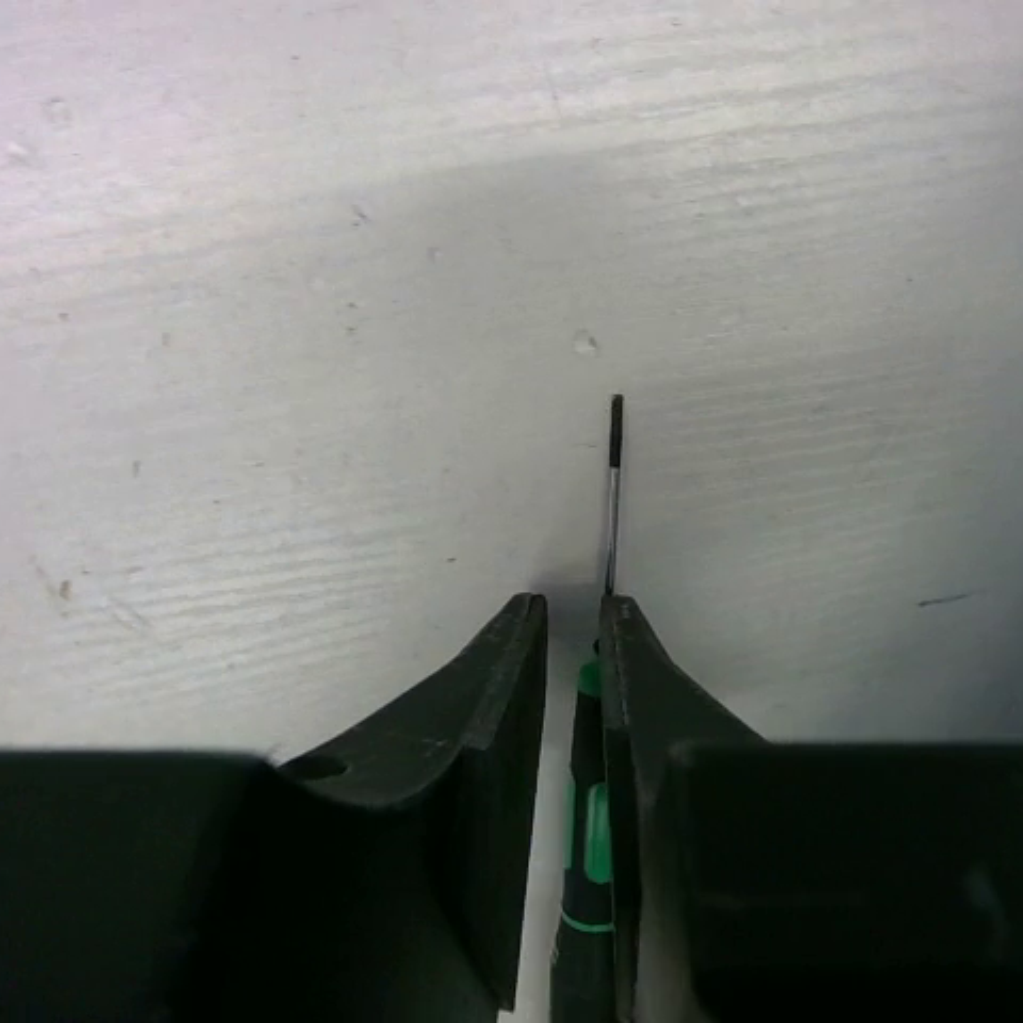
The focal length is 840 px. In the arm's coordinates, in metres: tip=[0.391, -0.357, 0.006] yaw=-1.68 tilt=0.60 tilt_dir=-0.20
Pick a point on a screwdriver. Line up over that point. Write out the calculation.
Screwdriver: at (585, 943)
Going straight down, the gripper lands at: (569, 614)
Offset right in the picture ~ 0.001 m
Offset up in the picture ~ -0.074 m
Picture right, in the arm's axes = (cos(yaw), sin(yaw)) = (cos(-1.68), sin(-1.68)) = (-0.109, -0.994)
Picture up, in the arm's axes = (-sin(yaw), cos(yaw)) = (0.994, -0.109)
Move = offset right * picture right + offset up * picture up = 0.001 * (-0.109, -0.994) + (-0.074) * (0.994, -0.109) = (-0.074, 0.007) m
Target = tip + move = (0.391, -0.357) + (-0.074, 0.007) = (0.317, -0.350) m
Distance to move = sqrt((-0.074)**2 + 0.007**2) = 0.074 m
Lined up already (within 0.02 m)? 0.074 >= 0.02, so no
